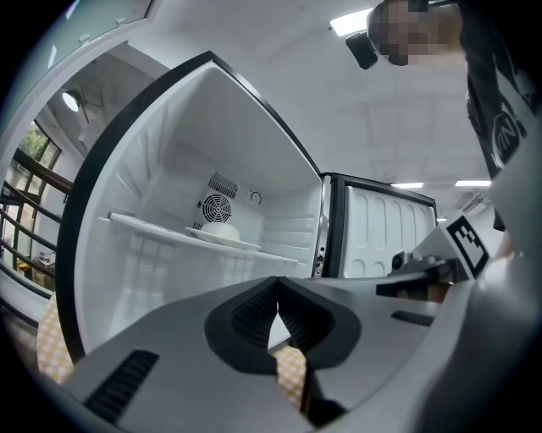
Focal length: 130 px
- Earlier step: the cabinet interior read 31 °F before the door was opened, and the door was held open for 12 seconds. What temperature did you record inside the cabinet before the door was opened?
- The cabinet interior read 31 °F before the door was opened.
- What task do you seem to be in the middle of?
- I seem to be putting something into or taking something out of an open fridge.
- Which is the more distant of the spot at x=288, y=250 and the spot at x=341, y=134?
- the spot at x=341, y=134
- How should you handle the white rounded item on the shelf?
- Grip it gently and keep it level.
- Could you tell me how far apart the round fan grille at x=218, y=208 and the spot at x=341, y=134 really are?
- roughly 323.3 cm
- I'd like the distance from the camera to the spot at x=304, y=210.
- roughly 35.8 cm
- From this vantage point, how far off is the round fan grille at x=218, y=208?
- roughly 32.7 cm
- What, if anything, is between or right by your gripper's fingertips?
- Possibly a checkered cloth, but contact isn't clear.
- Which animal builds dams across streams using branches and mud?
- The beaver.
